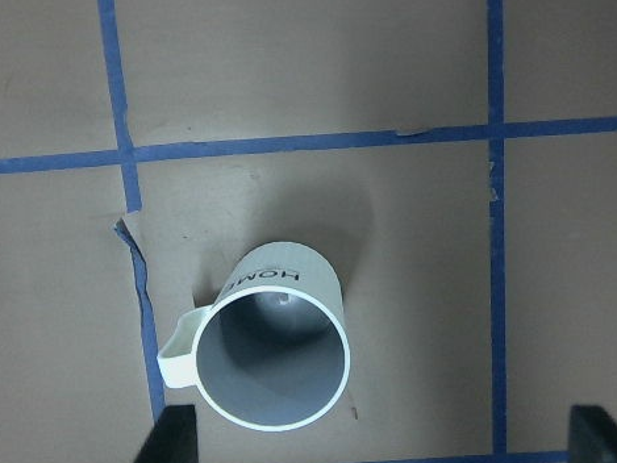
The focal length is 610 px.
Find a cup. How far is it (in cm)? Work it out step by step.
Pixel: (265, 353)
Endpoints: (223, 416), (321, 257)
Apparent size = √((321 - 223)² + (416 - 257)²) = 187 px
True size ≈ 10.7 cm
Distance from the camera = focal length · true size / apparent size = 610 · 10.7 / 187 = 34.9 cm
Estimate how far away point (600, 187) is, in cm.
38.1
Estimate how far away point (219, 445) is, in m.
0.421
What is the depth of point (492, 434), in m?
0.423
